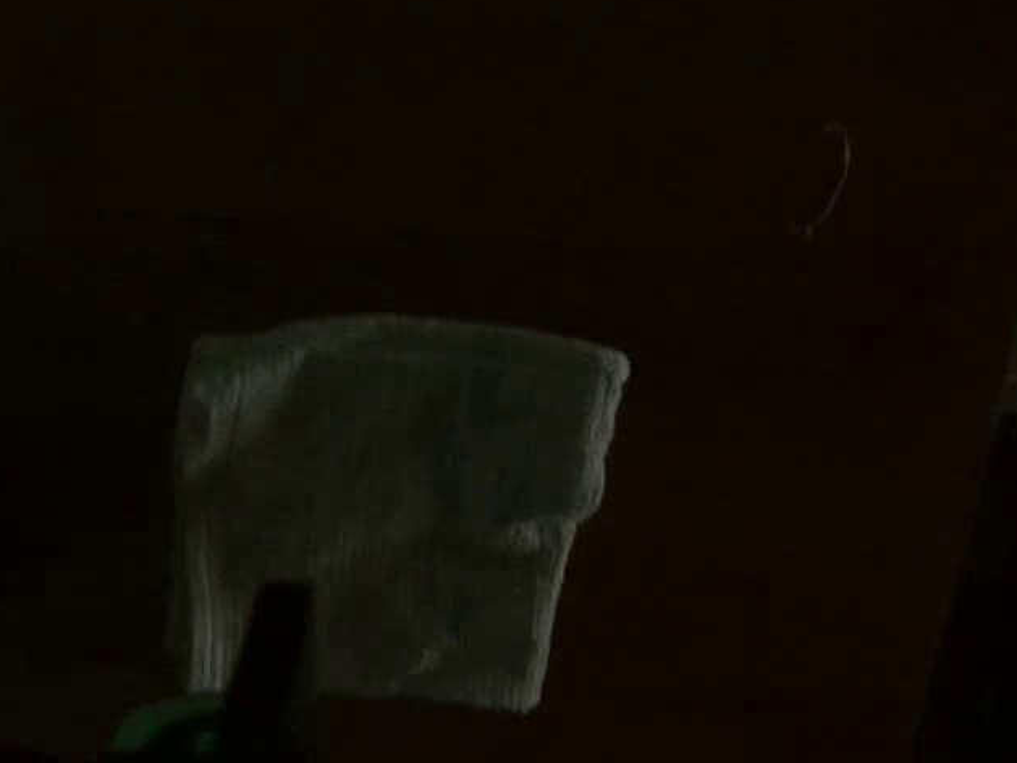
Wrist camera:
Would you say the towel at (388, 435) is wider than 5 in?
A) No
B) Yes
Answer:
B)
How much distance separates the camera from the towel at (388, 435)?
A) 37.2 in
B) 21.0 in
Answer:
B)
